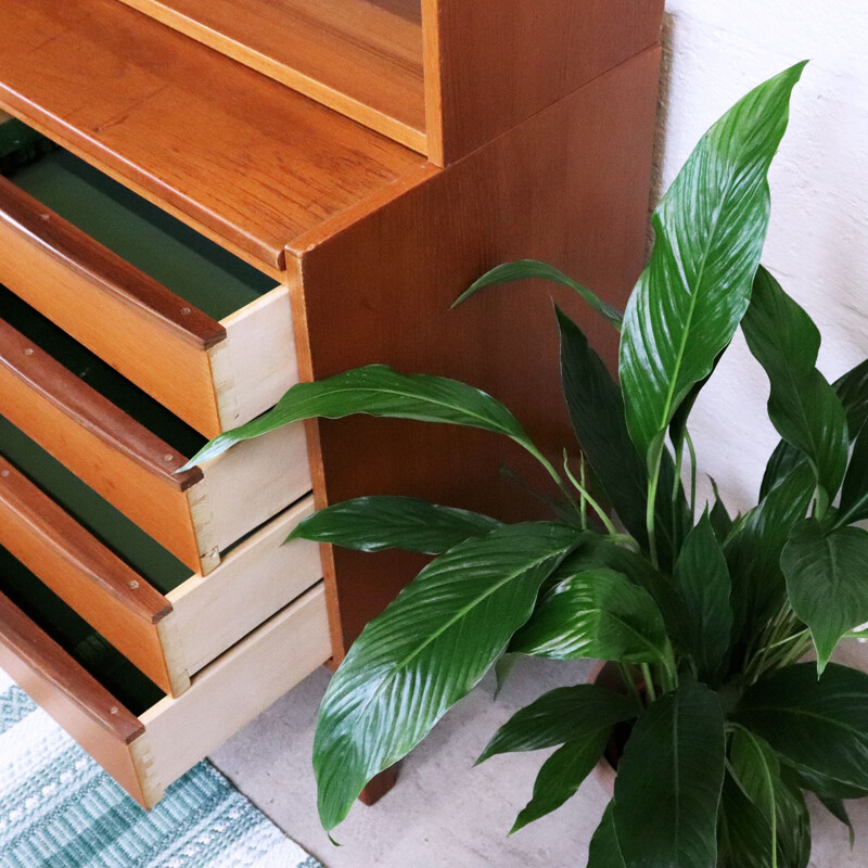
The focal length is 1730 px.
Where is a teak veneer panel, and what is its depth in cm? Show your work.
Position in the image: (486, 335)
Edge pixels: (334, 650), (643, 53)
Size in the image = sqrt((643 - 334)^2 + (650 - 53)^2) = 672 px
Actual size: about 70.2 cm
Depth = focal length * actual size / size in the image = 1730 * 70.2 / 672 = 180.7 cm
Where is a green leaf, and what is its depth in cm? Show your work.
Position in the image: (701, 262)
Edge pixels: (636, 444), (795, 66)
Size in the image = sqrt((795 - 636)^2 + (444 - 66)^2) = 410 px
Actual size: about 37.5 cm
Depth = focal length * actual size / size in the image = 1730 * 37.5 / 410 = 158.2 cm
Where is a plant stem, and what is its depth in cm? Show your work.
Position in the image: (653, 506)
Edge pixels: (654, 567), (661, 441)
Size in the image = sqrt((661 - 654)^2 + (567 - 441)^2) = 126 px
Actual size: about 12.4 cm
Depth = focal length * actual size / size in the image = 1730 * 12.4 / 126 = 170.3 cm
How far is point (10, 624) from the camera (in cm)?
184.3
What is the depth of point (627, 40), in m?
1.791
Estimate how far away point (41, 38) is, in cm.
187.2
